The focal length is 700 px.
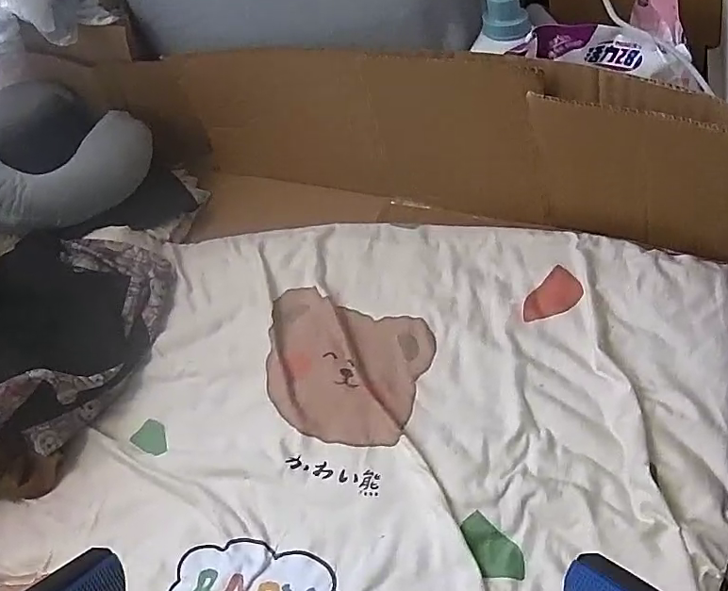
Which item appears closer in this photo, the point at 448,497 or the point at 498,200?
the point at 448,497

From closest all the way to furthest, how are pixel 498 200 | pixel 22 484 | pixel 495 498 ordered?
pixel 495 498 < pixel 22 484 < pixel 498 200

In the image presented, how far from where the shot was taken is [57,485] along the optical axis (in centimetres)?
71.2

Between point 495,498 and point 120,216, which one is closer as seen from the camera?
point 495,498

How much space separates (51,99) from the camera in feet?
3.046

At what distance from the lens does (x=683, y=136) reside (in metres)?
0.576

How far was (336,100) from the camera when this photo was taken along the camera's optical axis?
81.1cm

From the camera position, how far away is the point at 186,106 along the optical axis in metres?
0.926

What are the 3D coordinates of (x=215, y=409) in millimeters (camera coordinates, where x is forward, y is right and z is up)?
(739, -162, -122)

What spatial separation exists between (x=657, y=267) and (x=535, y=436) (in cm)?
23.1

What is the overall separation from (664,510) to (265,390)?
0.424 m

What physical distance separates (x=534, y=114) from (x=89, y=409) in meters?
0.577

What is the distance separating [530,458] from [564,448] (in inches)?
1.32

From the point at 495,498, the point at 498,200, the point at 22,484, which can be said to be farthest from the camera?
the point at 498,200

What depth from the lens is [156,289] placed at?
2.765ft

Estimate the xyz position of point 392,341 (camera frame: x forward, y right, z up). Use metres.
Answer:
(0.739, 0.030, -0.049)

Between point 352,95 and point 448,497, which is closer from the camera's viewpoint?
point 448,497

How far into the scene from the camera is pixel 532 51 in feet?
2.308

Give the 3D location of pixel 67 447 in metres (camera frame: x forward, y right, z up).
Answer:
(0.740, -0.343, -0.167)

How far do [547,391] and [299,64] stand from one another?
0.464 metres

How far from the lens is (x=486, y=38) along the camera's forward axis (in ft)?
2.460

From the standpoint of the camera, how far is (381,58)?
0.737 meters

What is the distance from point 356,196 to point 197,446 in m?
0.382
